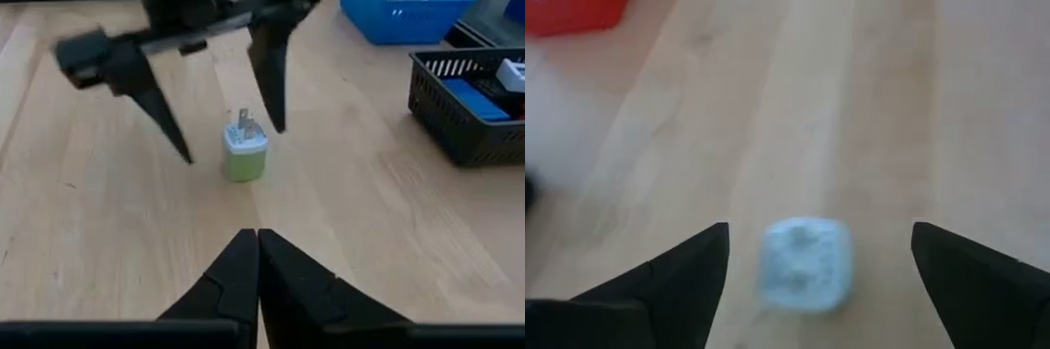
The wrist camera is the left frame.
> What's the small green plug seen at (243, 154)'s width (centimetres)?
Approximately 3.2 centimetres.
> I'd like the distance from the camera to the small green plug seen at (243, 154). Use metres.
It's roughly 0.272 metres from the lens.
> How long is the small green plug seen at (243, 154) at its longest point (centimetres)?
Approximately 5.4 centimetres.
